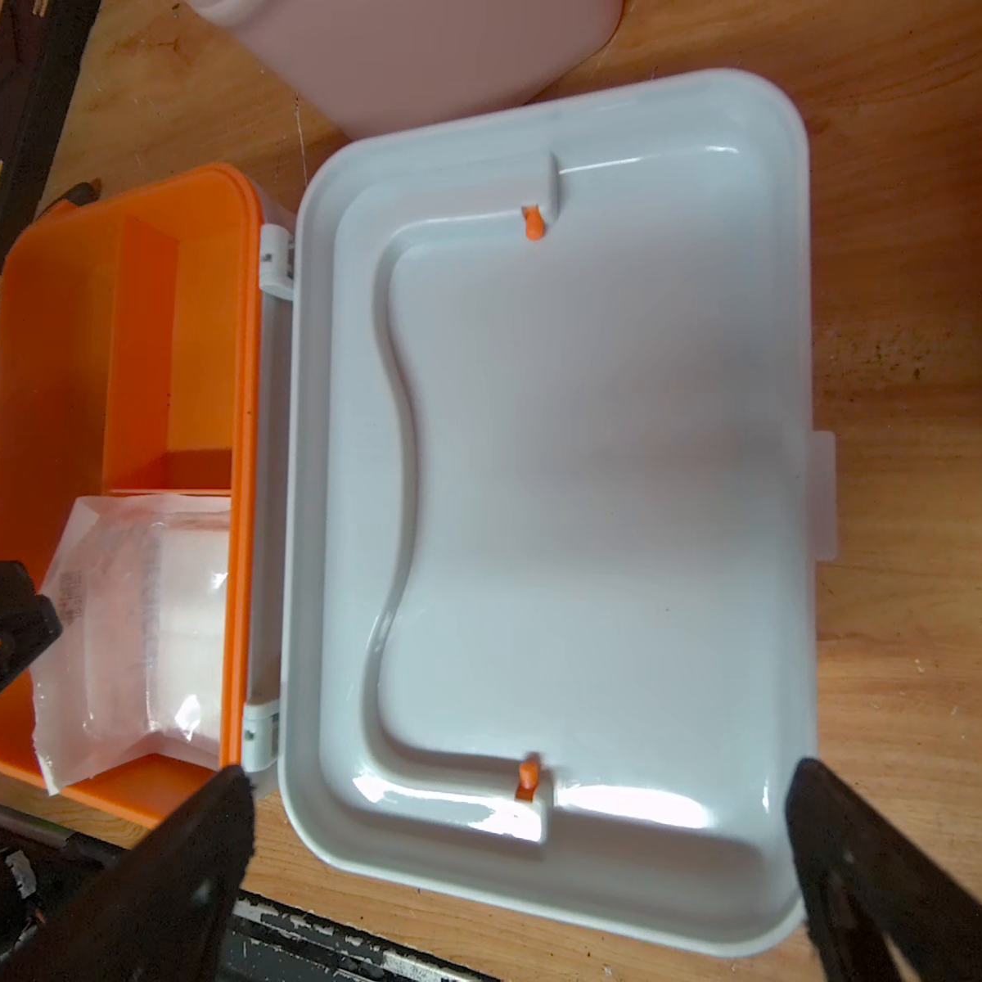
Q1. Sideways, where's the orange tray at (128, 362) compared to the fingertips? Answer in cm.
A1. 17.1 to the left

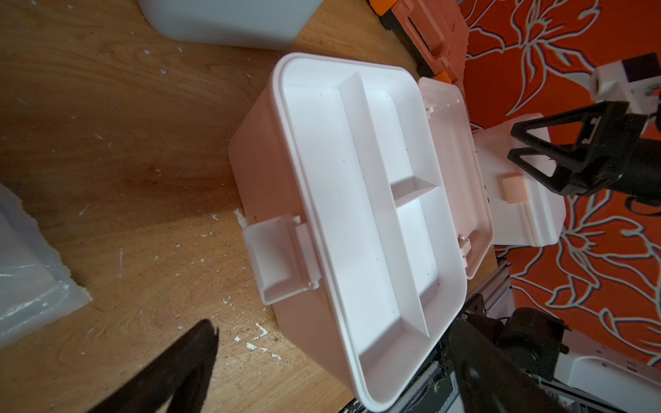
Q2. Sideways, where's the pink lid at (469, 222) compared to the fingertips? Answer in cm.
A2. 20.5 to the right

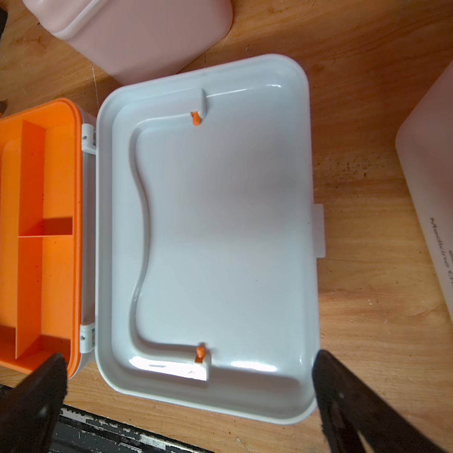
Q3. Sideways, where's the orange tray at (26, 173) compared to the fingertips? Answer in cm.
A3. 16.5 to the left

